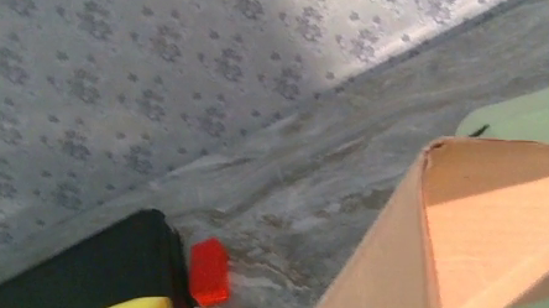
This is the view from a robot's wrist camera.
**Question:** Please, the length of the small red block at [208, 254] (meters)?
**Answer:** 0.067

